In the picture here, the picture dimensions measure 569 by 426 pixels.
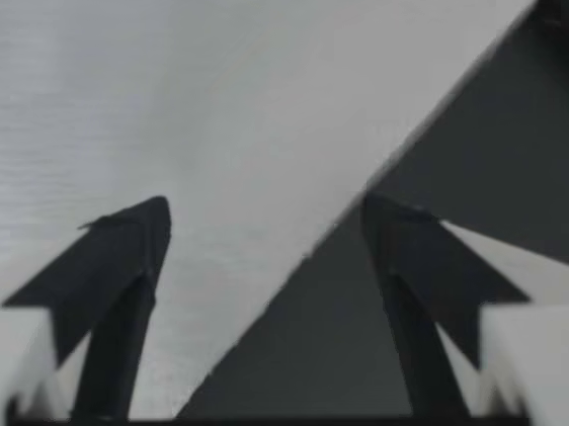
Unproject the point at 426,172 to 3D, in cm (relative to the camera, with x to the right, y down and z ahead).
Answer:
(5.2, -1.5, 23.7)

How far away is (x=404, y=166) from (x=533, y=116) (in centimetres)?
6.1

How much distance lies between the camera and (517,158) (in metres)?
0.252

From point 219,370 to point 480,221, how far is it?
0.371 feet

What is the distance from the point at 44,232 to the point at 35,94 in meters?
0.041

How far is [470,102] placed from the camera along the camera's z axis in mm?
244

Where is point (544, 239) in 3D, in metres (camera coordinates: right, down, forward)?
(0.103, 0.010, 0.258)

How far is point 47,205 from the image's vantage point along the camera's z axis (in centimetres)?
19.0

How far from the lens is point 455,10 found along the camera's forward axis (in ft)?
0.791

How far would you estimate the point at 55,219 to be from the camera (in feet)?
0.626

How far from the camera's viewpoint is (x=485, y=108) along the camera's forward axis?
0.246m

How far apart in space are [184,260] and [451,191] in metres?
0.103

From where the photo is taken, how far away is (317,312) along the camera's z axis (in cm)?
22.2

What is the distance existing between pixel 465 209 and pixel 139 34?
133mm

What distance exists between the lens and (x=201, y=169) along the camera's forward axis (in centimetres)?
20.7

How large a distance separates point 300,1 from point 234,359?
122mm

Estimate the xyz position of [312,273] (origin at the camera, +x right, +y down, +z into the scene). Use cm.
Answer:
(0.9, 2.1, 22.1)

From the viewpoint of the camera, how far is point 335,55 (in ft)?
0.735
